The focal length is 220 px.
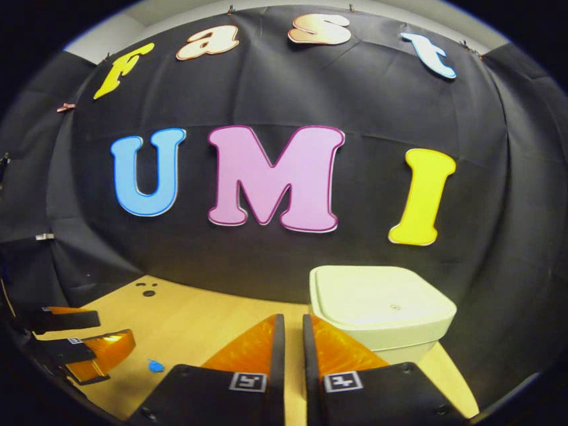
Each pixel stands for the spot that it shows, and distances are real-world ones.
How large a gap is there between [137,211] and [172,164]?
22.9cm

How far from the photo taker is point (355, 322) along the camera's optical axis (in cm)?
19.8

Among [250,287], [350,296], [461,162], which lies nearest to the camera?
[350,296]

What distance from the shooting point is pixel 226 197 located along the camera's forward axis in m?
0.561

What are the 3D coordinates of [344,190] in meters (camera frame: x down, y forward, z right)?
(-0.065, 0.522, 0.152)

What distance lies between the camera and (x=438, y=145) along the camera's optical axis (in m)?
0.449

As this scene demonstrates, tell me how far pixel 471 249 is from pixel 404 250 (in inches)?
11.22

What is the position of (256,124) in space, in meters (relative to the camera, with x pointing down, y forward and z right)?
(-0.258, 0.502, -0.071)

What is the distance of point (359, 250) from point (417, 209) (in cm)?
20.8

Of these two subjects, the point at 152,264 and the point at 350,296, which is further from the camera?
the point at 152,264

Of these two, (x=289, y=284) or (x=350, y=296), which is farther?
(x=289, y=284)

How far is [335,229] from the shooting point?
553 millimetres

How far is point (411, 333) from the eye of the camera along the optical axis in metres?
0.187

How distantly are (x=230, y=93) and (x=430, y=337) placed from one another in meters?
0.718

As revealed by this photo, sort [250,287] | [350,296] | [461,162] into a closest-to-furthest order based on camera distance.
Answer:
[350,296], [461,162], [250,287]

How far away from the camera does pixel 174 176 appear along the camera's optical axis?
55.0 centimetres

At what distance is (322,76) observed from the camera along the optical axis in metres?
0.456

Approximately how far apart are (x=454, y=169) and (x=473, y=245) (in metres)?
0.311

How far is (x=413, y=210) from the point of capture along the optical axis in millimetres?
502

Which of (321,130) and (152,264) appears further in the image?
(152,264)

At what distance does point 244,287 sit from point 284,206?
1.217 feet

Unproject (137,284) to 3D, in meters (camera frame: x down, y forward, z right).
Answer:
(0.331, 0.704, -0.629)

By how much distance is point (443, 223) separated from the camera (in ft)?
1.638
